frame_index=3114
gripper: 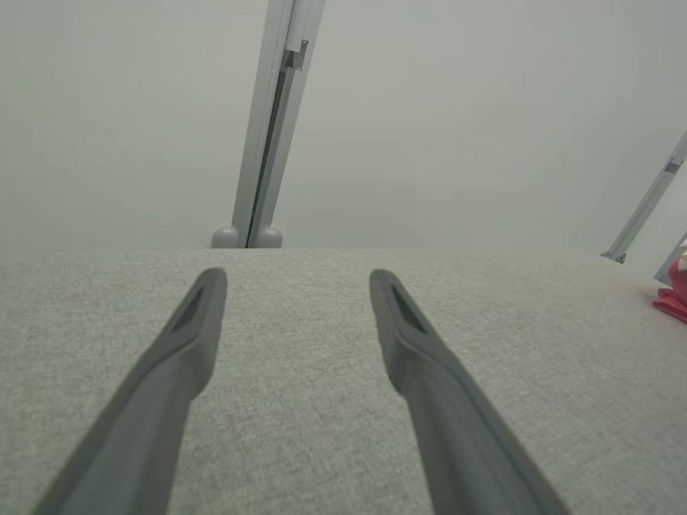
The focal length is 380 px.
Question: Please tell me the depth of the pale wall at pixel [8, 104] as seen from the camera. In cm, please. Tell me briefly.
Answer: Depth: 35.2 centimeters.

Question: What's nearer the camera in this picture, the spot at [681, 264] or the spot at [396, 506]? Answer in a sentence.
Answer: It's the spot at [396, 506].

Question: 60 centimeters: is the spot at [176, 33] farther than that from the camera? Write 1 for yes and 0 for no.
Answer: 0

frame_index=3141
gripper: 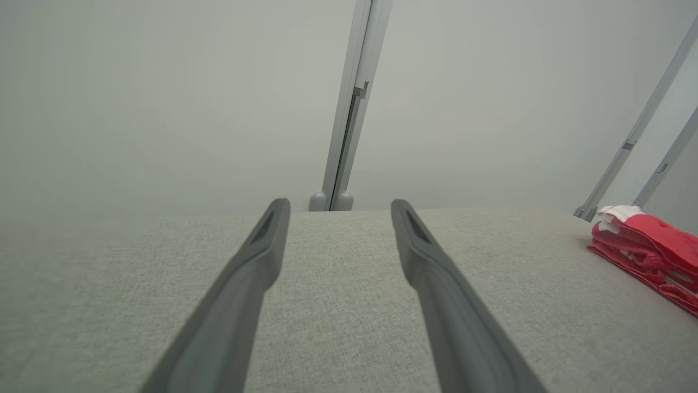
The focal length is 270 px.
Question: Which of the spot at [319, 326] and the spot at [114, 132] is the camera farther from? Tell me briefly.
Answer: Farther: the spot at [114, 132]

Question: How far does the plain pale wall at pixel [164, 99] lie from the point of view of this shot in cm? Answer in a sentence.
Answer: That's 45.1 centimeters.

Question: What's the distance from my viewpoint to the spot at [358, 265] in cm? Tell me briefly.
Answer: 25.9 centimeters from the camera.

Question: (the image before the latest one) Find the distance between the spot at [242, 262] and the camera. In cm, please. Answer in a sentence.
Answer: It's about 27.3 centimeters away.

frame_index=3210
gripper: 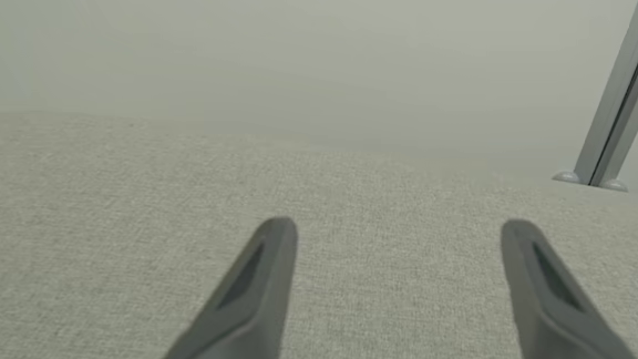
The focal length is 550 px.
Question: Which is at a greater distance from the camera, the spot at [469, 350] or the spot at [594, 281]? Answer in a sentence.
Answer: The spot at [594, 281] lies farther out.

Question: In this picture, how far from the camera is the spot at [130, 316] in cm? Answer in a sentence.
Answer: I'd estimate 26.4 centimeters.

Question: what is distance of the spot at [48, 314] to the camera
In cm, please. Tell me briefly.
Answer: Depth: 26.3 centimeters.

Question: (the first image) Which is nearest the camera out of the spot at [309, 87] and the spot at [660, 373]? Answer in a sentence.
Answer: The nearer one is the spot at [660, 373].

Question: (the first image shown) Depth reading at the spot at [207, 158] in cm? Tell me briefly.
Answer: 48.1 centimeters from the camera.

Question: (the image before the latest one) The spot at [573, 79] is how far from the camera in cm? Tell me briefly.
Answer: 71.3 centimeters.

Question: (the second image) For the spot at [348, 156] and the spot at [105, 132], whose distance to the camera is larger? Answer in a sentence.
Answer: My answer is the spot at [348, 156].

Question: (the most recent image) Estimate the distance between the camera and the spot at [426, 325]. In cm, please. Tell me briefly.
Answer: Roughly 26.3 centimeters from the viewpoint.

